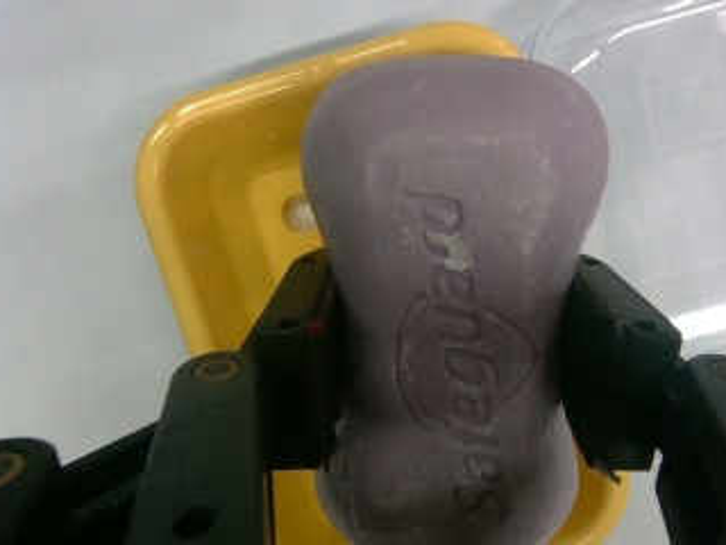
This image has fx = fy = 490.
[request] Am I right that the yellow dish at column 191, row 191 is closer to the camera than the purple soap at column 452, row 298, or not?
[a] No
[b] Yes
[reply] a
[request] Depth of pixel column 225, row 107 from the viewer?
[a] 5.4 cm
[b] 1.3 cm
[c] 2.6 cm
[d] 10.9 cm
[reply] d
[request] Of pixel column 23, row 198 and pixel column 629, row 332, which has the smaller depth?
[a] pixel column 23, row 198
[b] pixel column 629, row 332
[reply] b
[request] checking depth order, pixel column 538, row 341 or pixel column 66, row 151 nearer the camera?
[a] pixel column 66, row 151
[b] pixel column 538, row 341
[reply] b
[request] distance camera pixel column 275, row 380
[a] 1.7 cm
[b] 7.4 cm
[c] 3.6 cm
[reply] b
[request] So how far is pixel column 538, row 341 from the purple soap at column 452, row 298?
[reply] 1.7 cm
